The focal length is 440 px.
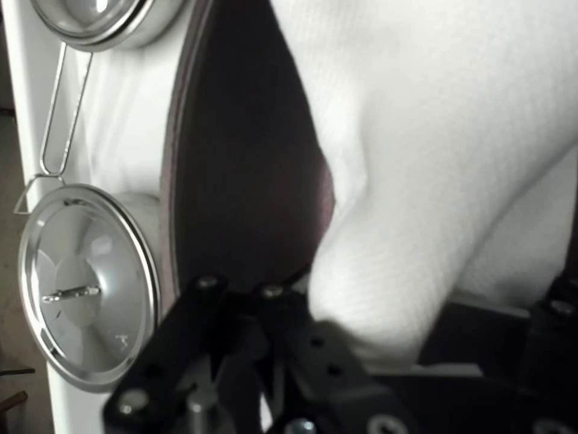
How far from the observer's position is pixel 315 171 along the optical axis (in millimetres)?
190

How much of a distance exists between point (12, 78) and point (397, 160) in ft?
0.831

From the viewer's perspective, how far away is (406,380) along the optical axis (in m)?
0.094

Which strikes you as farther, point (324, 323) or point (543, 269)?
point (543, 269)

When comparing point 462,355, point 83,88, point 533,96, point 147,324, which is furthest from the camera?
point 83,88

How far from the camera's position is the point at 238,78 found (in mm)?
167

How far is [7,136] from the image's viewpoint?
167.1cm

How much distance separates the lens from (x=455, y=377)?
0.310ft

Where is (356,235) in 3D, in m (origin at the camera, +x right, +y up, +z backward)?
(0.017, -0.005, -0.111)

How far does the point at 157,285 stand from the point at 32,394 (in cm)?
185.5

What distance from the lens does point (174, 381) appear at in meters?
0.091

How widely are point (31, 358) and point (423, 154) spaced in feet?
6.541

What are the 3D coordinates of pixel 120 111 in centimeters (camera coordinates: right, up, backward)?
(-9.6, 6.0, -24.7)

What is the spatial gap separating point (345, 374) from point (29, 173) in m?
0.245

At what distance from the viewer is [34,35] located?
0.834ft

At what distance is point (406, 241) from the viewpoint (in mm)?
105

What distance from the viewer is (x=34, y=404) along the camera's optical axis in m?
1.657

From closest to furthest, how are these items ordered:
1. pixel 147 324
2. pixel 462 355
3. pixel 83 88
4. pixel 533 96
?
1. pixel 533 96
2. pixel 462 355
3. pixel 147 324
4. pixel 83 88

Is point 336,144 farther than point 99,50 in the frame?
No

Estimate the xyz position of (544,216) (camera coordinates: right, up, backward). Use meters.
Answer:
(0.072, 0.000, -0.130)

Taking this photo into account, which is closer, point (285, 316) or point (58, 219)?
point (285, 316)

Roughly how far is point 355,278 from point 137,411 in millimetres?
56

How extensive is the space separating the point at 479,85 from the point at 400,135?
0.019 m
